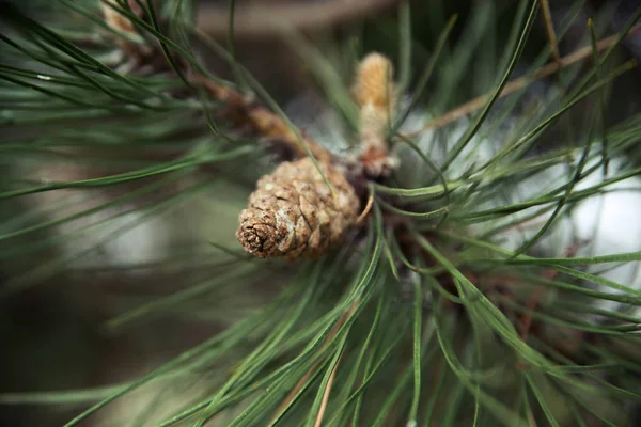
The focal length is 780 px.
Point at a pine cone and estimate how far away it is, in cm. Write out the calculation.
Location: (297, 211)
Opposite edges: (238, 239), (350, 186)
Size in pixels = sqrt((350 - 238)^2 + (239 - 186)^2) = 124 px
Physical size: about 4.5 cm
Distance from the camera = focal length * physical size / size in pixels = 780 * 4.5 / 124 = 28.3 cm
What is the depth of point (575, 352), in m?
0.349
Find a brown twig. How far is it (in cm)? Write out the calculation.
Location: (264, 121)
Opposite edges: (197, 78), (330, 160)
Size in pixels = sqrt((330 - 197)^2 + (160 - 78)^2) = 156 px
Physical size: about 6.9 cm
Distance from the camera = focal length * physical size / size in pixels = 780 * 6.9 / 156 = 34.5 cm
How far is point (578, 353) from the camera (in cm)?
34.8
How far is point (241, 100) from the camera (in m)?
0.346
